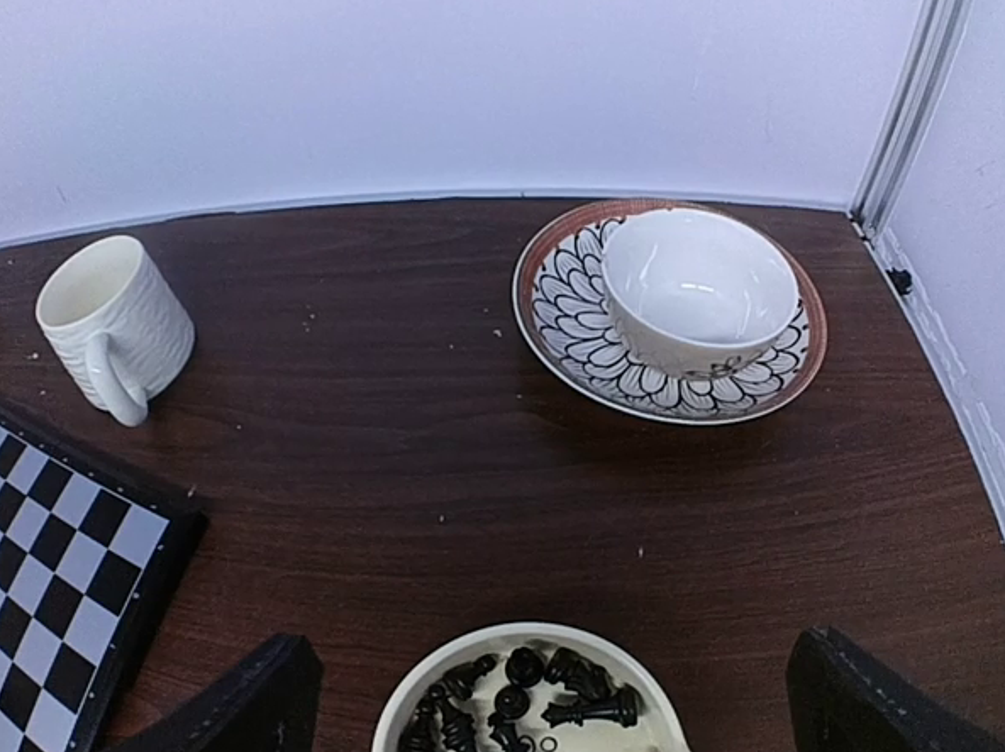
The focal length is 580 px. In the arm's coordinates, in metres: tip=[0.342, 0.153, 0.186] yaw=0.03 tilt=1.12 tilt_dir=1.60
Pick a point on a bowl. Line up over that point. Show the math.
Bowl: pixel (599, 747)
Spot straight below the gripper: (555, 735)
Gap right in the image ≈ 0.019 m
Gap up in the image ≈ -0.007 m
Image right, in the arm's axes = (cos(yaw), sin(yaw)) = (cos(0.03), sin(0.03)) = (1.000, 0.030)
Image up, in the arm's axes = (-sin(yaw), cos(yaw)) = (-0.030, 1.000)
Move = gap right * image right + gap up * image up = 0.019 * (1.000, 0.030) + (-0.007) * (-0.030, 1.000) = (0.019, -0.006) m
Target = tip + move = (0.342, 0.153) + (0.019, -0.006) = (0.361, 0.147) m
Length of the move = sqrt(0.019^2 + (-0.006)^2) = 0.01992 m
Lined up already (within 0.02 m)? 0.01992 < 0.02, so yes
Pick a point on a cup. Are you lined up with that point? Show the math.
Cup: pixel (114, 320)
Spot straight below the gripper: (555, 735)
Gap right in the image ≈ -0.271 m
Gap up in the image ≈ 0.191 m
Image right, in the arm's axes = (cos(yaw), sin(yaw)) = (cos(0.03), sin(0.03)) = (1.000, 0.030)
Image up, in the arm's axes = (-sin(yaw), cos(yaw)) = (-0.030, 1.000)
Move = gap right * image right + gap up * image up = -0.271 * (1.000, 0.030) + 0.191 * (-0.030, 1.000) = (-0.277, 0.183) m
Target = tip + move = (0.342, 0.153) + (-0.277, 0.183) = (0.065, 0.336) m
Length of the move = sqrt((-0.277)^2 + 0.183^2) = 0.332 m
Lined up (within 0.02 m)? 0.332 >= 0.02, so no
